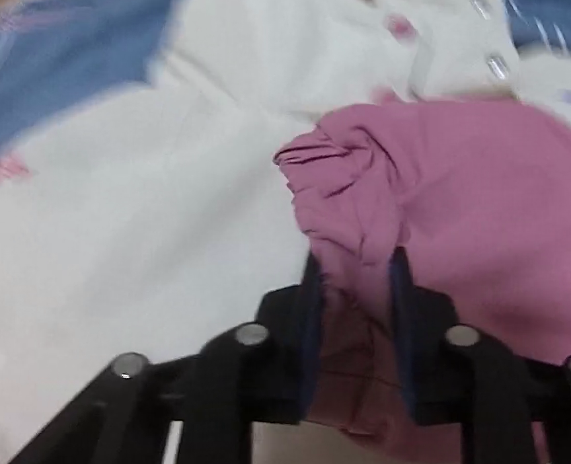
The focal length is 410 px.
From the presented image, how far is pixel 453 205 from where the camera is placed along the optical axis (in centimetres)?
13.9

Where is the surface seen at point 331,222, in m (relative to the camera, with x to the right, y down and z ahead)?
(0.016, -0.003, 0.144)

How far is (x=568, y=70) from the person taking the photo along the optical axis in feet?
0.667

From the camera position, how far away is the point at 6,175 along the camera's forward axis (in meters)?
0.203

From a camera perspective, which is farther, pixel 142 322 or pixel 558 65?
pixel 558 65

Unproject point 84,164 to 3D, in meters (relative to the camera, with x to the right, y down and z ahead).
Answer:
(-0.110, -0.031, 0.200)

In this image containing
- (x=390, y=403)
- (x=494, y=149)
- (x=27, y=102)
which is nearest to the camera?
(x=390, y=403)

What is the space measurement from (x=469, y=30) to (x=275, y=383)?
0.715 ft

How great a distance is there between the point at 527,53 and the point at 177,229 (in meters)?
0.246

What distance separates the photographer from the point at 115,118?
0.211 metres

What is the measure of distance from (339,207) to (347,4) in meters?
0.132

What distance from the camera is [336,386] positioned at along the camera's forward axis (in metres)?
0.123

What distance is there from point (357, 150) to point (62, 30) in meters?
0.392

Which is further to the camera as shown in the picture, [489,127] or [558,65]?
[558,65]

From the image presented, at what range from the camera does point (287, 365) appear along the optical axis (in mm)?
82

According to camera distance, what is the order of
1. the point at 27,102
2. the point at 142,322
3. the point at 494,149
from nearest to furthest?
the point at 494,149 < the point at 142,322 < the point at 27,102

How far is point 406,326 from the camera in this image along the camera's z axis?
0.088m

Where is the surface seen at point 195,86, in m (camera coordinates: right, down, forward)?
(-0.052, -0.078, 0.212)

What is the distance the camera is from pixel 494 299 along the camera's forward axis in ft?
0.412

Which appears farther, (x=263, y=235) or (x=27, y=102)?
(x=27, y=102)

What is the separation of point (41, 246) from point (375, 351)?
0.162 m

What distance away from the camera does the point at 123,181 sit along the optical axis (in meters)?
0.193

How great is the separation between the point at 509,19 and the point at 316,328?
11.60 inches
